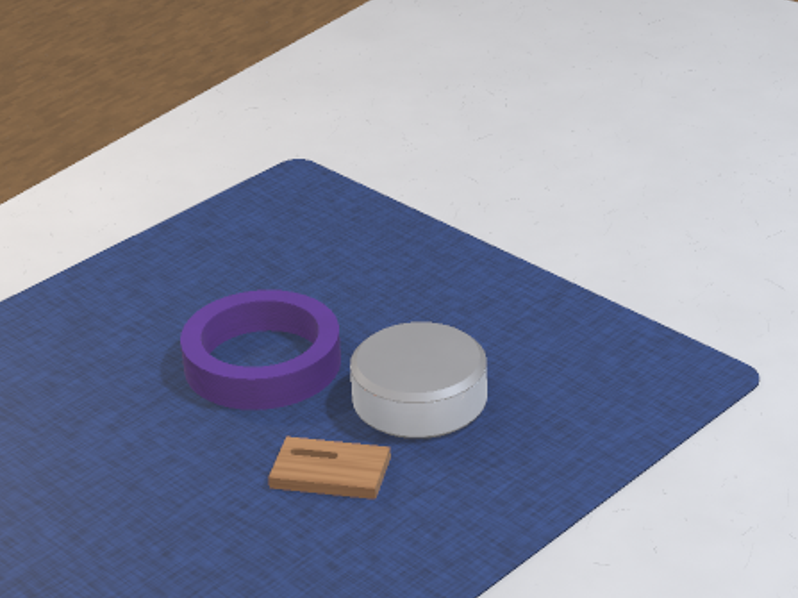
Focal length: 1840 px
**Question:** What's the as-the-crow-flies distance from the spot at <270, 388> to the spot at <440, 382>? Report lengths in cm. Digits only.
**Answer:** 11.1

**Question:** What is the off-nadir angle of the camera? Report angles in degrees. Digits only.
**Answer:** 57

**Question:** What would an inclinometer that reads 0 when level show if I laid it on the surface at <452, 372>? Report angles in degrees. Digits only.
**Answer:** 0

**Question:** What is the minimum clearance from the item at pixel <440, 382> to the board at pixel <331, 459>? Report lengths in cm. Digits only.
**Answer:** 1.7

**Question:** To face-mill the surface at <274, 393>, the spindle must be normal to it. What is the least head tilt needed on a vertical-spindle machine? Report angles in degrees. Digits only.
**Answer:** 90

